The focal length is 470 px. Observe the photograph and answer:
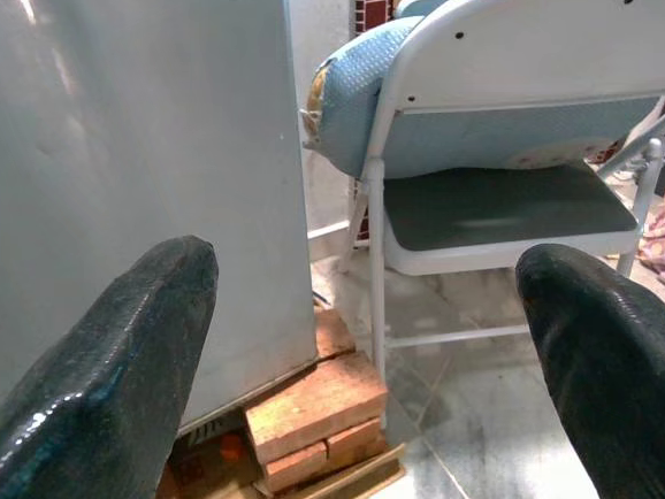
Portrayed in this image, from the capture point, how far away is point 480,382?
881 mm

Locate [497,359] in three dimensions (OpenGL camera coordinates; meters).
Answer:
(0.323, -0.215, -0.913)

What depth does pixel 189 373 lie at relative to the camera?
0.281 feet

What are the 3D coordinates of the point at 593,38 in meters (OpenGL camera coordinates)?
(0.258, 0.209, -0.452)

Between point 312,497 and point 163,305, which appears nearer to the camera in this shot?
point 163,305

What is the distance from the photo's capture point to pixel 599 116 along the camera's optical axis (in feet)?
1.96

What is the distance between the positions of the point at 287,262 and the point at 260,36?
25.6 cm

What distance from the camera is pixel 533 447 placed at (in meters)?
0.79

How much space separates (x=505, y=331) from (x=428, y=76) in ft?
1.54

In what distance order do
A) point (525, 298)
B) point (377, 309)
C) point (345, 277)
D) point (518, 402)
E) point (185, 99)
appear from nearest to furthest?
point (525, 298) → point (185, 99) → point (377, 309) → point (518, 402) → point (345, 277)

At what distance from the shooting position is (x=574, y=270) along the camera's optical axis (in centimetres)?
8.2

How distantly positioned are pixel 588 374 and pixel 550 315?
14 mm

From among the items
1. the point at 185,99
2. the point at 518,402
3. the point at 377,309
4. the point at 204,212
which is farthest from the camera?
the point at 518,402

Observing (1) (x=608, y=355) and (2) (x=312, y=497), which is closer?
(1) (x=608, y=355)

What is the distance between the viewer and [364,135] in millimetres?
572

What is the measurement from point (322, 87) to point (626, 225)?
47.5 cm

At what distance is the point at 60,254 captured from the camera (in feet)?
1.29

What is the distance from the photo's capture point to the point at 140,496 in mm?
68

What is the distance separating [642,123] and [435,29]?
1.322 feet

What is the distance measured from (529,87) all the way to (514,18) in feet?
0.36

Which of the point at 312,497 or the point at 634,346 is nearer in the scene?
the point at 634,346

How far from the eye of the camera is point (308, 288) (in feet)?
1.96

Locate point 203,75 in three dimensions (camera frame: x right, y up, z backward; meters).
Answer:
(-0.107, 0.144, -0.377)
